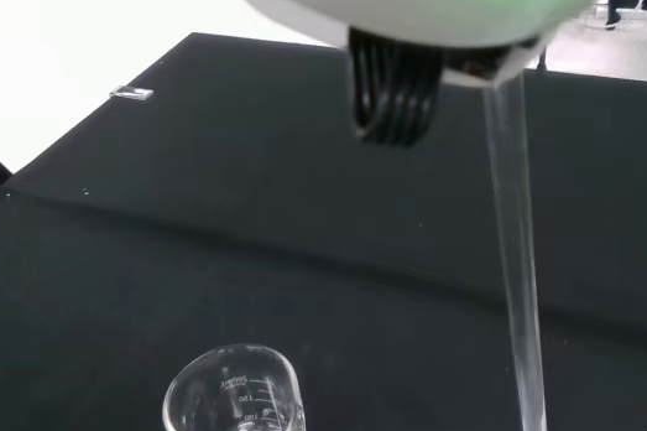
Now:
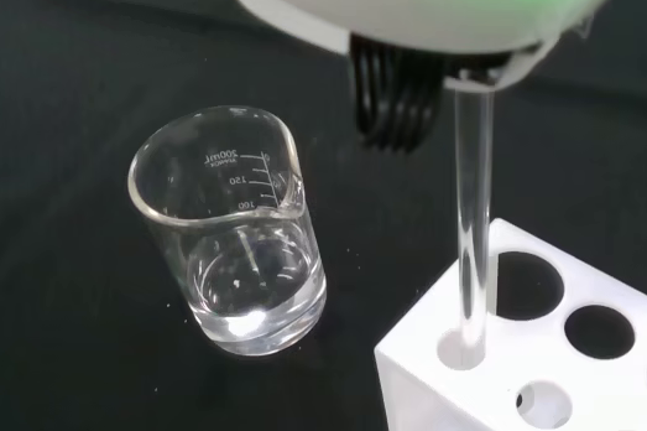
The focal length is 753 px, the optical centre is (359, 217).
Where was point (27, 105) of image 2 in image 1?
[54, 313]
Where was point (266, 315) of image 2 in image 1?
out of view
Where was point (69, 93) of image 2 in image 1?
[92, 301]
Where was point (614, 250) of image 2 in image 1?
out of view
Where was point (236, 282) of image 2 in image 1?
out of view
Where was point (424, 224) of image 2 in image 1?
[400, 428]
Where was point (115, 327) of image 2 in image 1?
out of view
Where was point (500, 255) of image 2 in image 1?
out of view
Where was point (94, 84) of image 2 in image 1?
[113, 293]
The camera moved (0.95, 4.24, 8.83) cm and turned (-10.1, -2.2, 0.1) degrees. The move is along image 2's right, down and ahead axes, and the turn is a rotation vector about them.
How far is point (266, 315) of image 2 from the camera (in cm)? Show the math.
Match in image 1: out of view, so can't triangulate
Depth ≈ 33.6 cm
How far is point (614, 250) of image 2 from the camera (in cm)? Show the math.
Match in image 1: out of view, so can't triangulate
Depth ≈ 37.0 cm
